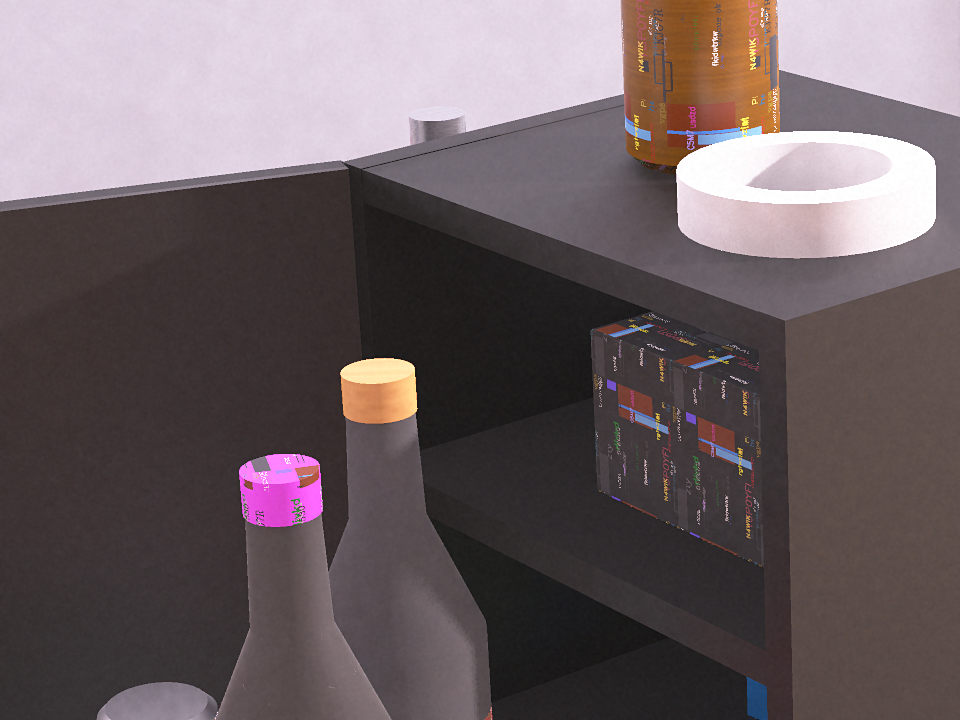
### Say the depth of the spot at (701, 676). Answer in m.
Approximately 1.58m

### distance from camera to the spot at (917, 549)? Answer in m.
Approximately 1.27m

### What is the distance between the camera and the spot at (165, 454)? Answer in m.
Approximately 1.46m

### From where this photo was taken, how far away is the spot at (551, 677)? Answer in m.
Approximately 1.59m

### Tell me the distance from the viewpoint to the spot at (340, 205). Answer in m.
Approximately 1.45m

### Roughly how far is the spot at (551, 677) from the spot at (917, 549) in the actual scene? Answer in m.
Approximately 0.36m

